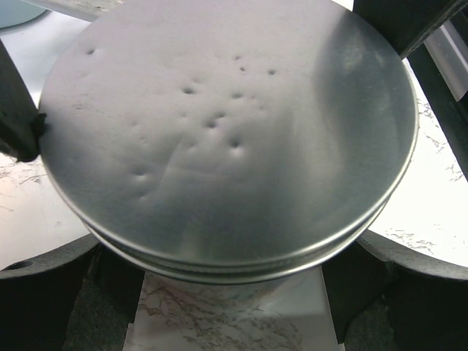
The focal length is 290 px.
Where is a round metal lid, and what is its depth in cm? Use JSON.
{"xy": [223, 133], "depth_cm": 6.0}
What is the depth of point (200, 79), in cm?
6.6
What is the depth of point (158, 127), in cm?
6.1
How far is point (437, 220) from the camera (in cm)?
15.3
